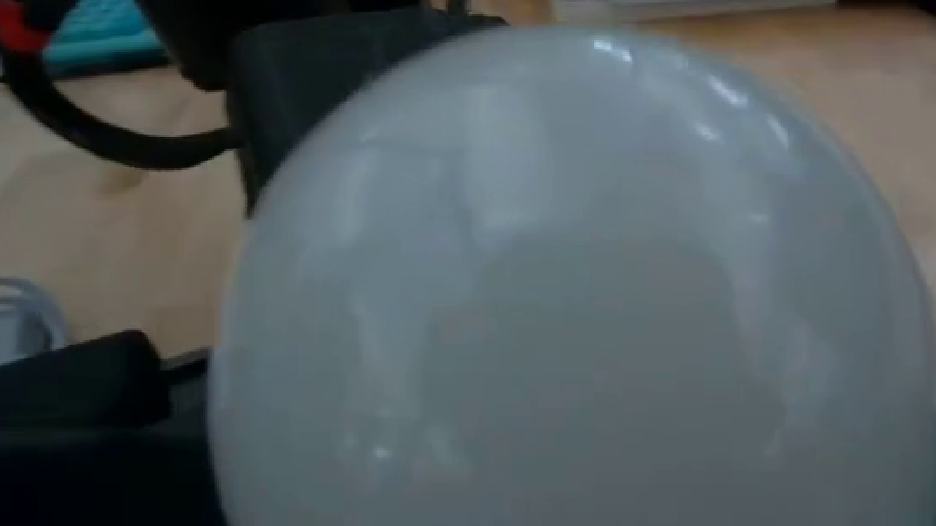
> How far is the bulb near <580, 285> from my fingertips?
about 0.056m
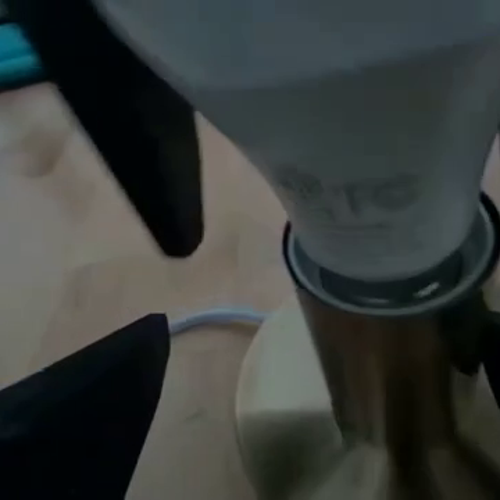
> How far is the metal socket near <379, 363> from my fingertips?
about 0.023m
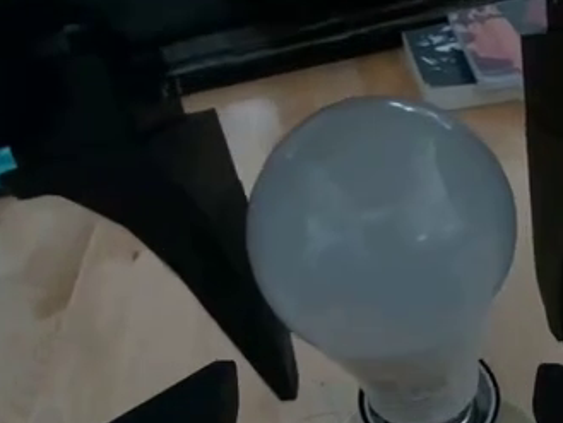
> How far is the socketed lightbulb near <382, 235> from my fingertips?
about 0.029m
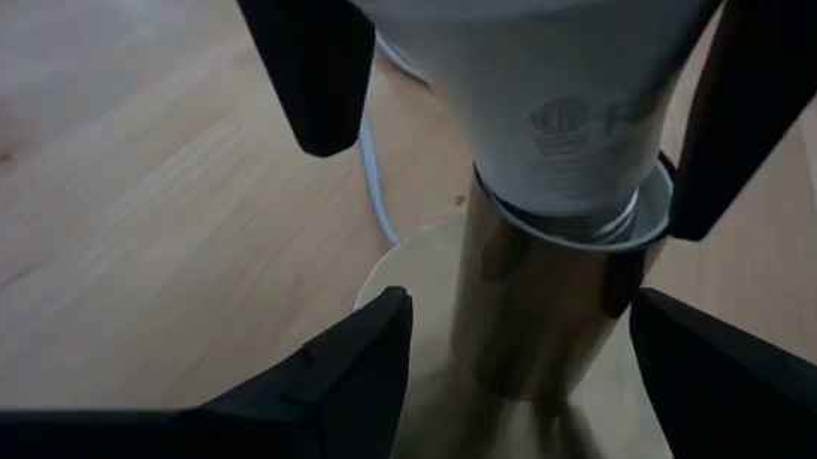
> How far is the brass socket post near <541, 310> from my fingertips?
about 0.013m
